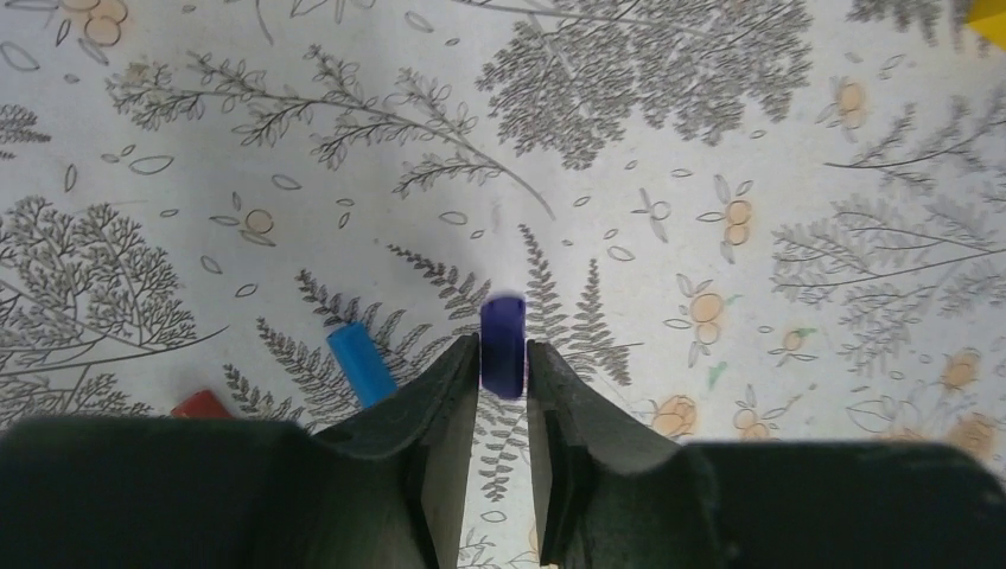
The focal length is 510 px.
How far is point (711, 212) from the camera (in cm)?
18.4
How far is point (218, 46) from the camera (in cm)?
14.3
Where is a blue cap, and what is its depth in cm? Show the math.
Position in the image: (350, 344)
Edge pixels: (344, 373), (378, 354)
Apparent size = sqrt((378 - 344)^2 + (373 - 354)^2) = 39 px
Real size: about 1.2 cm
Distance = focal length * real size / apparent size = 510 * 1.2 / 39 = 15.7 cm
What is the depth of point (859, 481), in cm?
3.2
